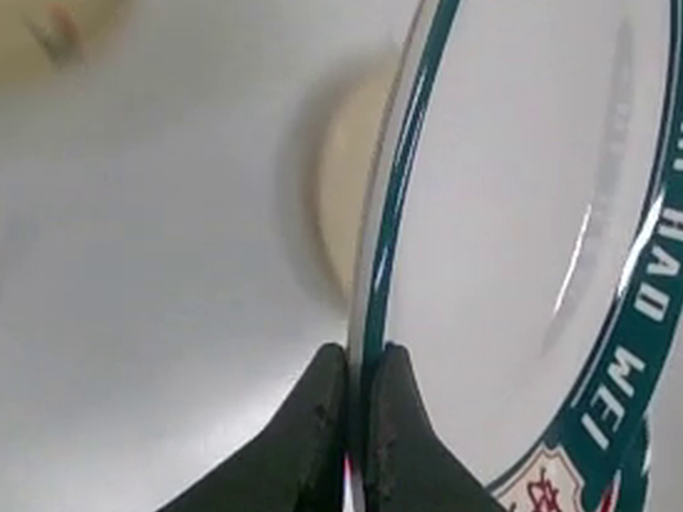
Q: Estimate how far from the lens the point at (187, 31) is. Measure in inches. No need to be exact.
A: Along the camera's viewing axis, the point at (187, 31) is 17 inches out.
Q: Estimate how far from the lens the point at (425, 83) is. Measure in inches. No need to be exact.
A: Along the camera's viewing axis, the point at (425, 83) is 5 inches out.
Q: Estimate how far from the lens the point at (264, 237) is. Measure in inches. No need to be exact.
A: Along the camera's viewing axis, the point at (264, 237) is 18 inches out.
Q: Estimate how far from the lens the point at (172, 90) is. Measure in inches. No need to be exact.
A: Along the camera's viewing axis, the point at (172, 90) is 17 inches out.
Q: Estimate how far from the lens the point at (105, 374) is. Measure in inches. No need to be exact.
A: Along the camera's viewing axis, the point at (105, 374) is 16 inches out.
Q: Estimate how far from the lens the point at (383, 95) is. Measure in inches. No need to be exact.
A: Along the camera's viewing axis, the point at (383, 95) is 20 inches out.
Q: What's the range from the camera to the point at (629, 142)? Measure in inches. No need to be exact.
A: From the lens, the point at (629, 142) is about 10 inches away.
